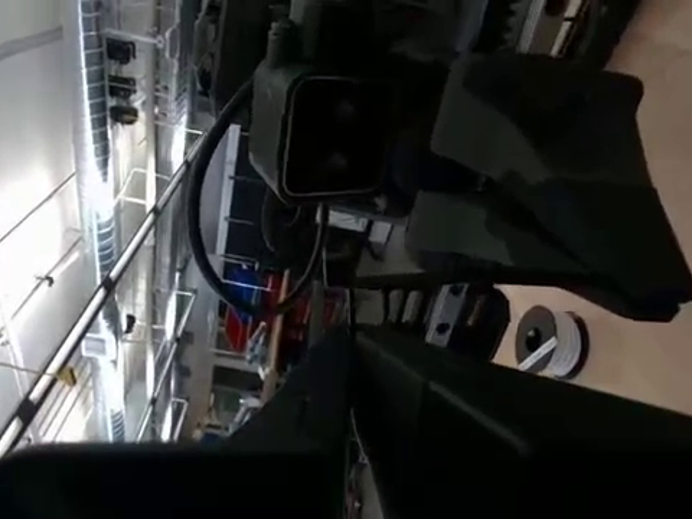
> what's the real distance the surface at (x=72, y=408) to the surface at (x=626, y=387)
A: 5.0 m B: 18.1 m C: 2.6 m D: 9.5 m
A
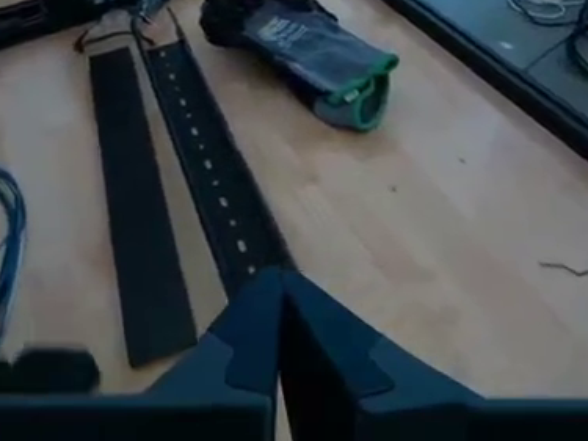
> what's the real distance the surface at (x=127, y=251) to the surface at (x=369, y=255)
Measure in metres.
0.2 m
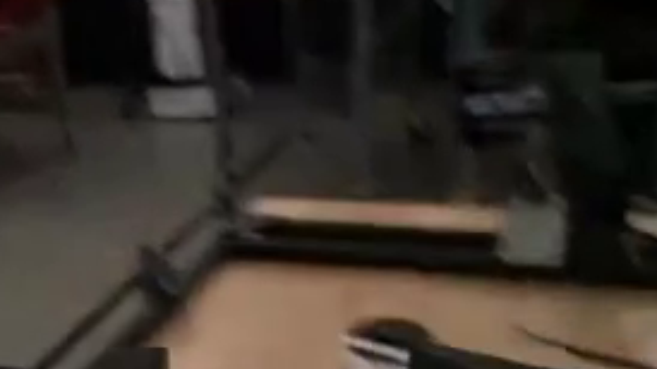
> what's the real distance the surface at (x=166, y=97) to the surface at (x=104, y=238)
A: 1.6 m B: 0.8 m
A
